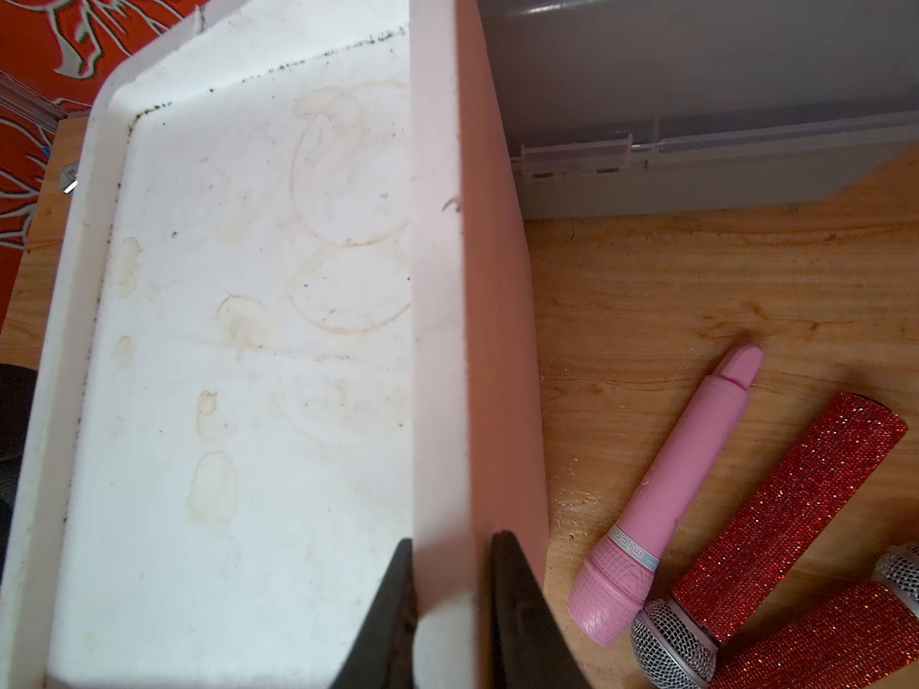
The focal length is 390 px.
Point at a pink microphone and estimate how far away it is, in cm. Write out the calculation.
Pixel: (611, 589)
Endpoints: (587, 633), (735, 349)
Size in pixels = √((735 − 587)² + (633 − 349)²) = 320 px
Actual size ≈ 22.7 cm
Depth = focal length × actual size / size in pixels = 390 × 22.7 / 320 = 27.7 cm
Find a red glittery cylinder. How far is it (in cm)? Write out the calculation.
Pixel: (733, 575)
Endpoints: (695, 620), (879, 404)
Size in pixels = √((879 − 695)² + (620 − 404)²) = 284 px
Actual size ≈ 18.3 cm
Depth = focal length × actual size / size in pixels = 390 × 18.3 / 284 = 25.1 cm
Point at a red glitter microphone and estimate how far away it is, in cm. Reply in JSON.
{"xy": [917, 594], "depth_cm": 23.4}
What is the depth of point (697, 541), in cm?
29.9
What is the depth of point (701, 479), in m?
0.285
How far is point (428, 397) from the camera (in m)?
0.087
